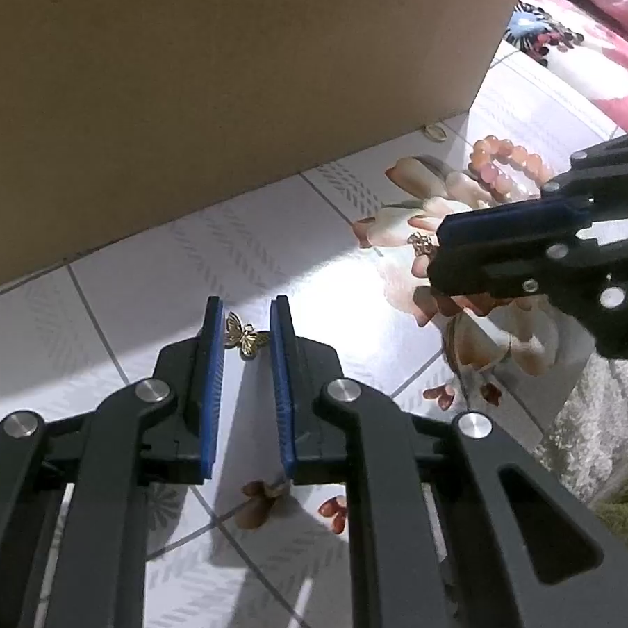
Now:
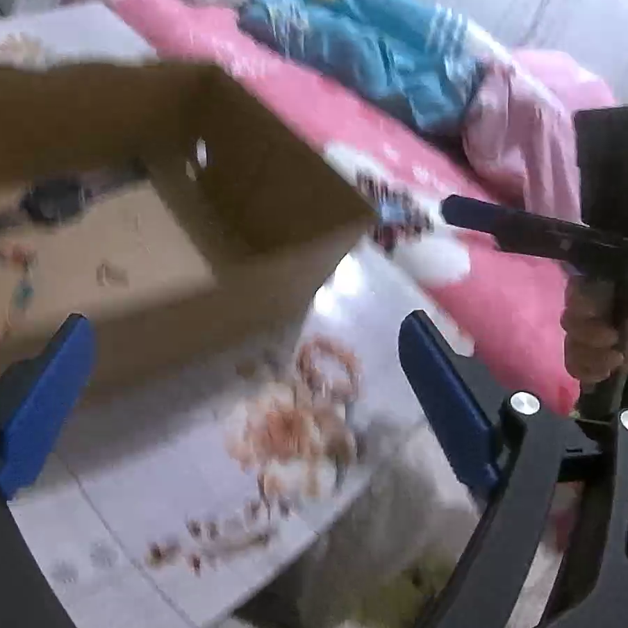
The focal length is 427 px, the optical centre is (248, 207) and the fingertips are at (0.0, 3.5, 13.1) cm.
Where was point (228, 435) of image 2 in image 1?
[389, 272]
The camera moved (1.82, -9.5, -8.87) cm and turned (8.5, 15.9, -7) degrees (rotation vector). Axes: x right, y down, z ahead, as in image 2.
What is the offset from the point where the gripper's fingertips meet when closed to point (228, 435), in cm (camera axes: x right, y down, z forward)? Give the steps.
Match in image 1: (389, 272)
Lens distortion: too large to triangulate
Depth ≈ 24.2 cm
Right of the camera ≈ -1.3 cm
Down from the camera ≈ 14.5 cm
From the fingertips = (right, down, depth) − fingertips = (-1.3, 14.5, 24.2) − (0.0, 3.5, 13.1) = (-1.3, 11.0, 11.1) cm
Would closing now pinch that exact spot? no
